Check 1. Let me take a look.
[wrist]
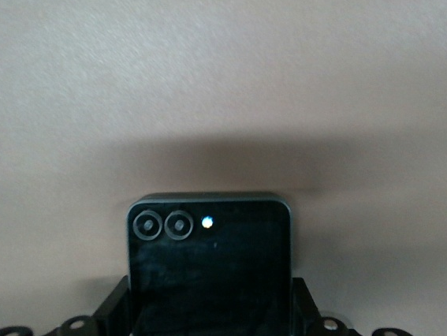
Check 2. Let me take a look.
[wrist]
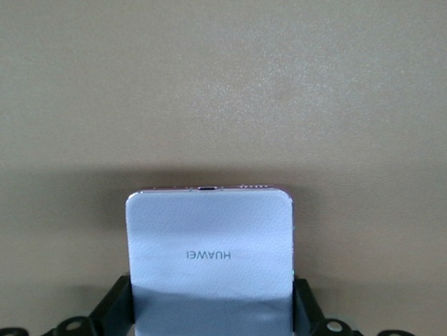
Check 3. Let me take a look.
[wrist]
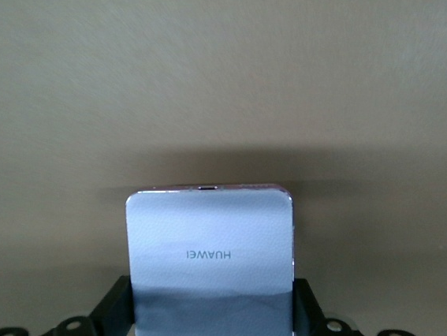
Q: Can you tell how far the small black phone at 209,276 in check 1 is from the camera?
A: Roughly 13.6cm
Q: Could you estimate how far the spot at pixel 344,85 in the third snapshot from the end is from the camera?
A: Roughly 13.7cm
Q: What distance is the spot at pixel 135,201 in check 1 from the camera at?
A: Roughly 13.4cm
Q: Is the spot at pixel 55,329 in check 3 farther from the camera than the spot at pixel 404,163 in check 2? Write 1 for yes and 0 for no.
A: 0
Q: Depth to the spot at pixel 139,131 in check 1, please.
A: Roughly 13.8cm
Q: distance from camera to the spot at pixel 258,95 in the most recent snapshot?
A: Roughly 16.1cm
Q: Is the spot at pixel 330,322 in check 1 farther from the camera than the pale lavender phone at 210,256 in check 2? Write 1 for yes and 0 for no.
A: 0
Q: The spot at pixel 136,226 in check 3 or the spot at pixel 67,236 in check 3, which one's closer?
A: The spot at pixel 136,226 in check 3
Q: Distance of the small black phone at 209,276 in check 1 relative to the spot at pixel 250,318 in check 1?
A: Roughly 2.8cm
